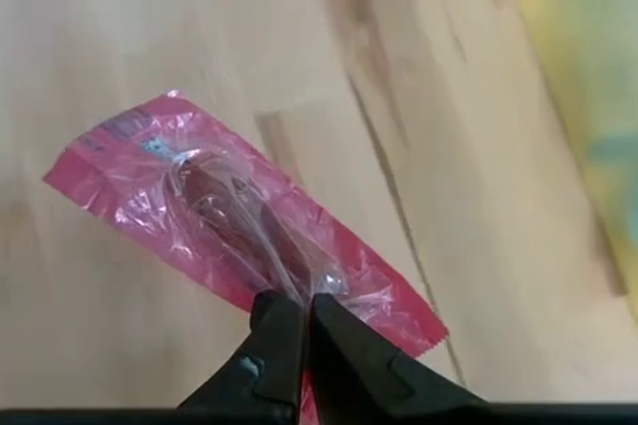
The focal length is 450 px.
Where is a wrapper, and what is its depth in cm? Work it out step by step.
Position in the image: (161, 172)
Edge pixels: (96, 127), (424, 351)
Apparent span = √((424 − 96)² + (351 − 127)²) = 397 px
Real span ≈ 10.4 cm
Depth = focal length × real span ÷ apparent span = 450 × 10.4 ÷ 397 = 11.8 cm
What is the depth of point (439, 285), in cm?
17.1
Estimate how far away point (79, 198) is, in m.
0.113
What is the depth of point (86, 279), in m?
0.152
